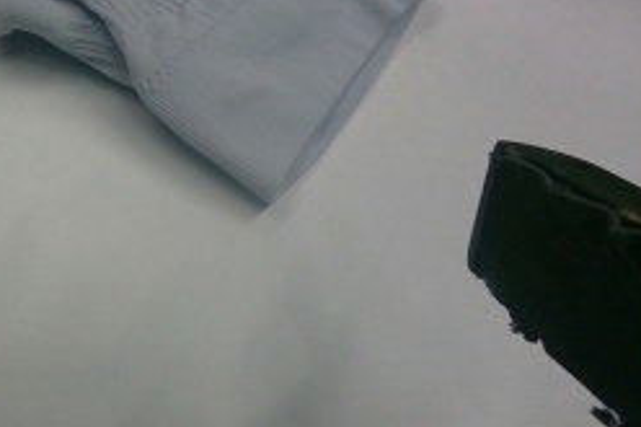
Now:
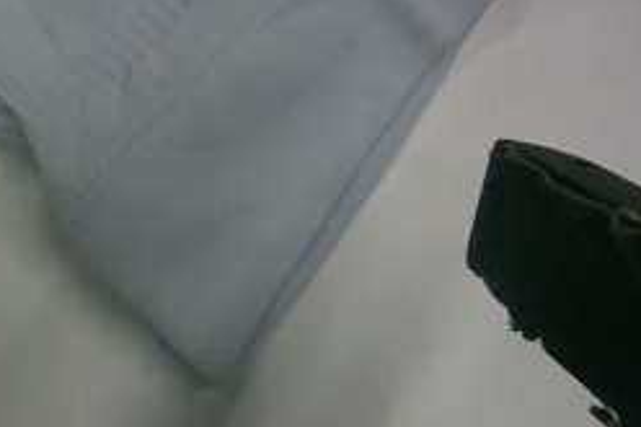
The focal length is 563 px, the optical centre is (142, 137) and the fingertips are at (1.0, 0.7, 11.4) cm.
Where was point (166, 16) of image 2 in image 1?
out of view
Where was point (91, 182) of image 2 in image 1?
[165, 63]
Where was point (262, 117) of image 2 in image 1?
[276, 46]
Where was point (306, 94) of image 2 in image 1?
[304, 38]
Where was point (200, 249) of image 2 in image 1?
[243, 116]
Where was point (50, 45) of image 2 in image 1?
out of view
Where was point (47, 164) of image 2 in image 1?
[130, 53]
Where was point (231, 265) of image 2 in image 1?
[267, 126]
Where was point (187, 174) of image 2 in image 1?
[229, 70]
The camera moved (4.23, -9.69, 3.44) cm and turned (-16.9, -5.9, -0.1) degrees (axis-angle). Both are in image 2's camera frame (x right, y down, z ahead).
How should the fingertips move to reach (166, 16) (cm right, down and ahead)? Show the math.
In image 1: out of view, so can't triangulate
Depth by eye ≈ 17.3 cm
Right of the camera = (x - centre x) × depth / focal length = (166 - 142) × 17.3 / 563 = 0.7 cm
Down from the camera = (y - centre y) × depth / focal length = (16 - 137) × 17.3 / 563 = -3.7 cm
From the fingertips = (right, down, depth) - fingertips = (0.7, -3.7, 17.3) - (1.0, 0.7, 11.4) = (-0.3, -4.4, 5.9) cm
Is that point where the fingertips would close? no
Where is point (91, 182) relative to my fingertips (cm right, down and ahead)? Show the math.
In image 1: (165, 63)
Lens distortion: small
Without the rotation = (165, 63) rotated by (16.9, 5.9, 0.1) degrees = (229, -120)
Shift in y = -120 - 182 = -302 px
Pixels from centre = -120 - 137 = -257 px
Depth = (focal length × move down - pixels from centre × move ahead) / shift = (563 × (-9.69) - (-257) × 3.44) / (-302) = (-5455.47 - (-884.08)) / (-302) = -4571.39 / (-302) = 15.1 cm
Right of the camera = (x - centre x) × depth / focal length = (91 - 142) × 15.1 / 563 = -1.4 cm
Down from the camera = (y - centre y) × depth / focal length = (182 - 137) × 15.1 / 563 = 1.2 cm
From the fingertips = (right, down, depth) - fingertips = (-1.4, 1.2, 15.1) - (1.0, 0.7, 11.4) = (-2.4, 0.5, 3.7) cm
Is that point where the fingertips would close? no
